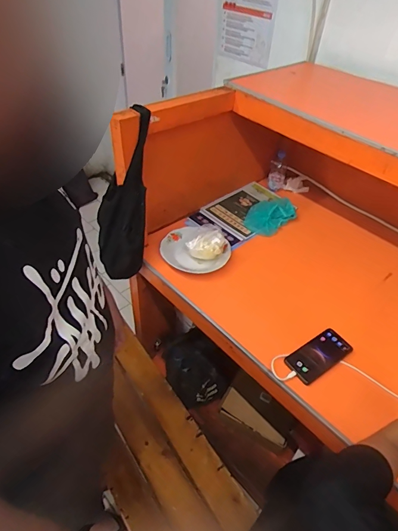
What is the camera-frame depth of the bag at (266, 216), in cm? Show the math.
Opposite edges: (245, 216), (296, 216)
True span across the view ≈ 18.3 cm
Span in the image = 296 − 245 = 51 px
Focal length ≈ 350 px
Depth = focal length × true span / span in the image = 350 × 18.3 / 51 = 125.6 cm
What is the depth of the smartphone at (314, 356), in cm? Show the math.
Opposite edges: (295, 373), (341, 337)
True span across the view ≈ 14.3 cm
Span in the image = √((341 − 295)² + (373 − 337)²) = 58 px
Depth = focal length × true span / span in the image = 350 × 14.3 / 58 = 86.3 cm
